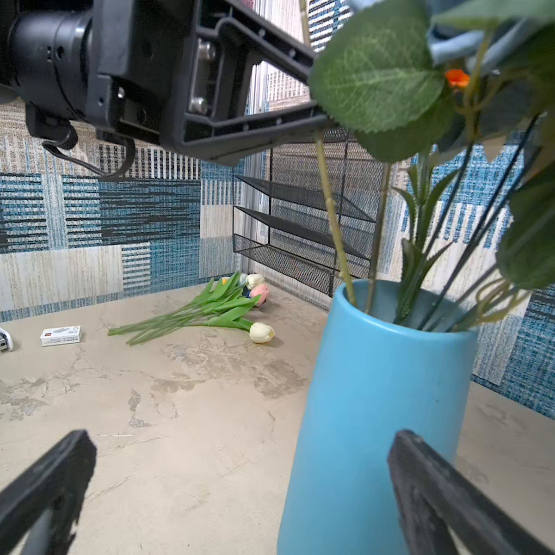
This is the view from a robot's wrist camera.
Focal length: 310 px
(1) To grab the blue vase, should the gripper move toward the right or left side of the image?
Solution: right
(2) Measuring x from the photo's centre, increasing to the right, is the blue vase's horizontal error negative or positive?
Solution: positive
